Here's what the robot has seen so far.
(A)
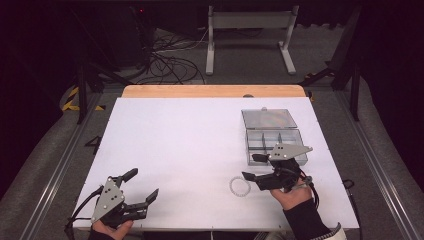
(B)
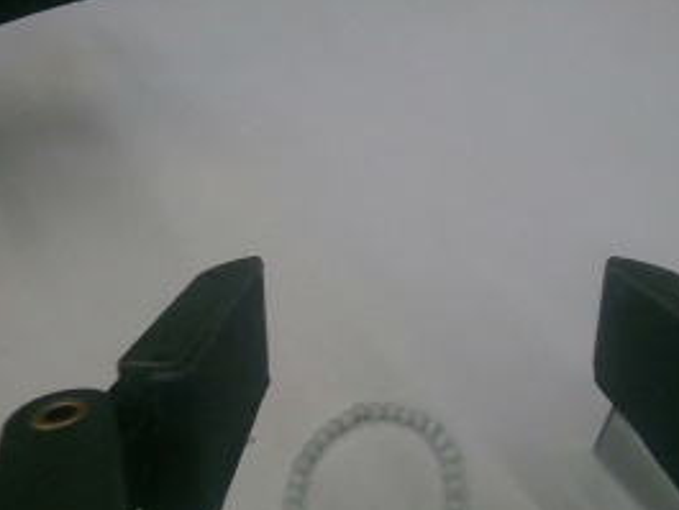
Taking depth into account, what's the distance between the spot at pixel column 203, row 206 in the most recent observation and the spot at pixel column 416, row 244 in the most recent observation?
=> Around 115mm, point to point.
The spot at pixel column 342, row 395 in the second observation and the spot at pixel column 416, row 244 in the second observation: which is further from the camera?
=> That's the spot at pixel column 416, row 244 in the second observation.
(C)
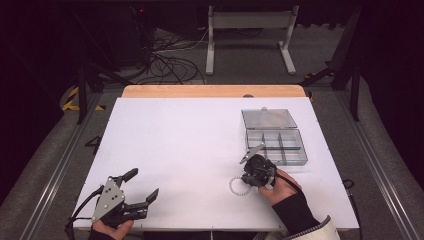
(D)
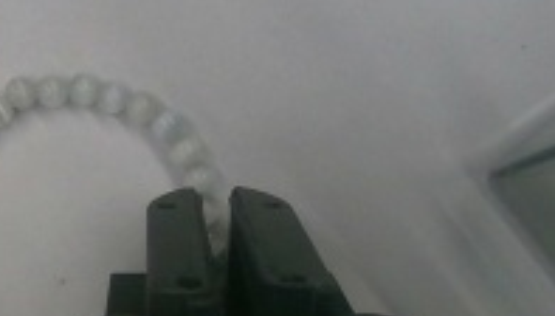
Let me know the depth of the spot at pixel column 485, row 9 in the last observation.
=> Roughly 129mm from the viewpoint.
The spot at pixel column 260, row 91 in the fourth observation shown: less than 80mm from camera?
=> No
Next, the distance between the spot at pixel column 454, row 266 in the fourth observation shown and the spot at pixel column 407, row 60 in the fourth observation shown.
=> ~39mm
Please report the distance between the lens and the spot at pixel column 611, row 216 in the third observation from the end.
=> Depth: 257mm.
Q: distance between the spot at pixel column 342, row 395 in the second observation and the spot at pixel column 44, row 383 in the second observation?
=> Around 124mm, point to point.
